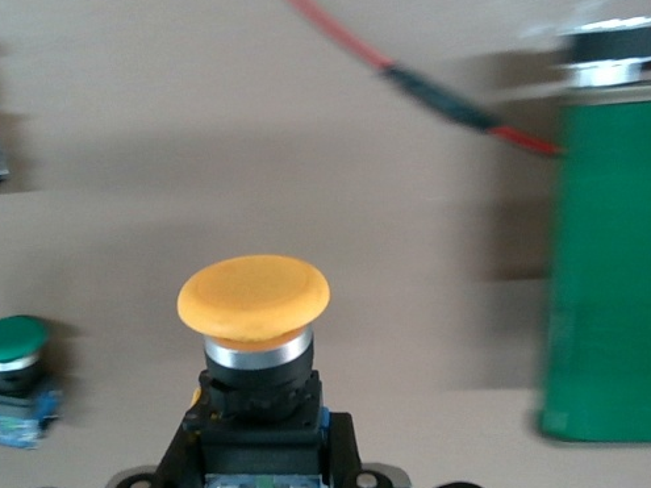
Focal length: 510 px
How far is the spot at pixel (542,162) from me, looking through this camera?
approximately 261 millimetres
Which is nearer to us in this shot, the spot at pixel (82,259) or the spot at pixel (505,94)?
the spot at pixel (505,94)
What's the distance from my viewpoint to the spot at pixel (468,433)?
approximately 323 millimetres
